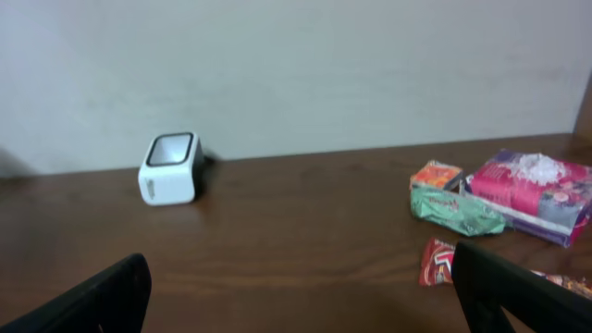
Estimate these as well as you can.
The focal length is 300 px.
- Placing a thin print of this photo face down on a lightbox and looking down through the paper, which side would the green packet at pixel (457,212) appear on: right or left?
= left
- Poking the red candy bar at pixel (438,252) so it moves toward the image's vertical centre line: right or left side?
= right
